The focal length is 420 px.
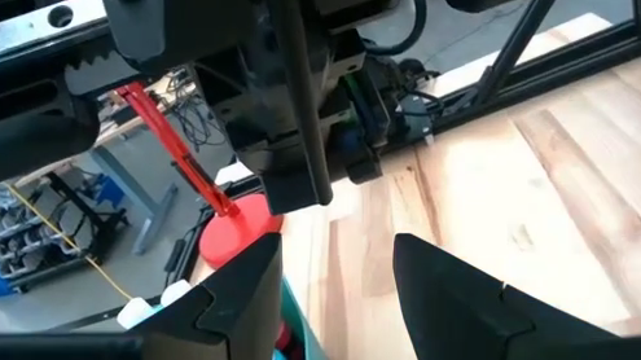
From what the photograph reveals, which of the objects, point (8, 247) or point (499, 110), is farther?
point (8, 247)

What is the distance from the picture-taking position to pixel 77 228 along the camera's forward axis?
2.844 meters

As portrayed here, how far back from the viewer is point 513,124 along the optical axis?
585mm

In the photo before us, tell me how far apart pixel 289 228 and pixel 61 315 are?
2.707 m

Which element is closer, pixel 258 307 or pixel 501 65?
pixel 258 307

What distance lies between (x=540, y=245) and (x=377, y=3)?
15.49 inches

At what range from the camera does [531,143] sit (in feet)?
1.775

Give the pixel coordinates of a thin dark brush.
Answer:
(298, 100)

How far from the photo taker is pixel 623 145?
1.545 ft

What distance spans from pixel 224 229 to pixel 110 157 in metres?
2.563

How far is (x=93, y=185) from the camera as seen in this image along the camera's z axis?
321.9 centimetres

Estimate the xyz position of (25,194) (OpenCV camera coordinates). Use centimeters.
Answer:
(-188.8, 9.5, 257.7)

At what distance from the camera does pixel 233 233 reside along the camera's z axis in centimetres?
65.9

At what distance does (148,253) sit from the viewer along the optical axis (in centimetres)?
275.2

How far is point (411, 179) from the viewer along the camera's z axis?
0.598m

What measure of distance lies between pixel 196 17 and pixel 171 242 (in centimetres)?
284.7

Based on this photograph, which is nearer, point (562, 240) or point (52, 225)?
point (562, 240)

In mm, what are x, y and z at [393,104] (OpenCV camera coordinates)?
(113, -119, 665)
